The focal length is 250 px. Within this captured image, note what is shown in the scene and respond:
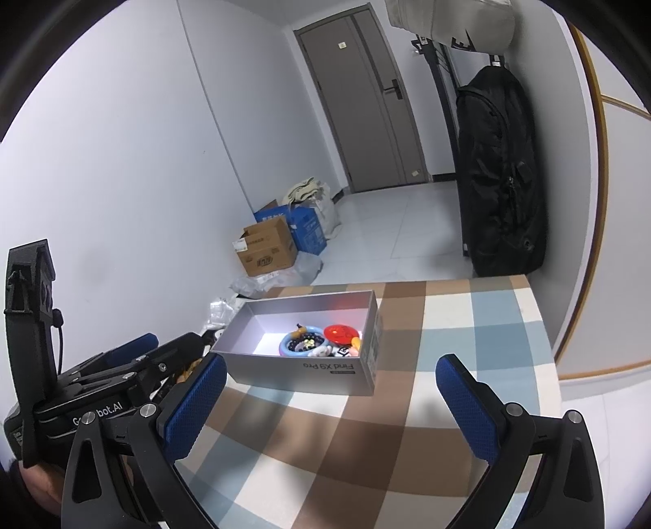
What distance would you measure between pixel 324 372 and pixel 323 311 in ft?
0.325

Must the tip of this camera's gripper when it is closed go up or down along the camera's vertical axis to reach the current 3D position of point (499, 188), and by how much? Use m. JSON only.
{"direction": "up", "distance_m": 0.200}

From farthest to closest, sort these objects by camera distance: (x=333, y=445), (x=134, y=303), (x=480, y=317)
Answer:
(x=134, y=303) > (x=480, y=317) > (x=333, y=445)

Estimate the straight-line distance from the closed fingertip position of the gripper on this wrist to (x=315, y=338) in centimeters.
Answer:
17.6

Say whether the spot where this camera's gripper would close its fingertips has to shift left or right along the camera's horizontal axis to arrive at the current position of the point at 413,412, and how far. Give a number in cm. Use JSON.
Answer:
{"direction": "right", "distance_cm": 7.3}

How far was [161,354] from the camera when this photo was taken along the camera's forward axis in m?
0.116

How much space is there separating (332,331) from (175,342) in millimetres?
190

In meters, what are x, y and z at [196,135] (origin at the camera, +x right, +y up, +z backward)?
(-0.698, 0.754, -0.990)

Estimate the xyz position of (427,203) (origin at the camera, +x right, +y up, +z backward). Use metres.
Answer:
(0.727, 0.607, -1.769)

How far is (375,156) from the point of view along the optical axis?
2.255 m

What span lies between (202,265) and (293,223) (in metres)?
0.541

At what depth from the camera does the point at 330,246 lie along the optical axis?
5.260 ft

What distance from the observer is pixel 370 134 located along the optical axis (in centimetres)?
213.1

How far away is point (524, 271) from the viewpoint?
0.396 m

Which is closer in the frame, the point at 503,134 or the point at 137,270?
the point at 503,134

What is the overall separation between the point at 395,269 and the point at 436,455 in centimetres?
105.3

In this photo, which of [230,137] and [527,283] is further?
[230,137]

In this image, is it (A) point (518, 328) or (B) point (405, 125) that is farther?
(B) point (405, 125)

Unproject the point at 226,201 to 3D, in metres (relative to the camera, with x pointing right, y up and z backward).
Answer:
(-0.569, 0.434, -1.219)

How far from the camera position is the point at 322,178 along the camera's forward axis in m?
2.199

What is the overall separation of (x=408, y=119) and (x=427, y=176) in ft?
1.972

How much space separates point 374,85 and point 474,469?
2604 mm

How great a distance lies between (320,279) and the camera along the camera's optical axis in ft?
4.267

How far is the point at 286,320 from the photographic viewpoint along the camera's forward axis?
13.20 inches

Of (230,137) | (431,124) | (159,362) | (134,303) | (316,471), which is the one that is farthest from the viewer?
(431,124)

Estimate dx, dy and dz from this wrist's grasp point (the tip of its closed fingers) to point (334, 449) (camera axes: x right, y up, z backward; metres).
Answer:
(0.001, -0.114, -0.061)

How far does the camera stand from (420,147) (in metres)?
2.030
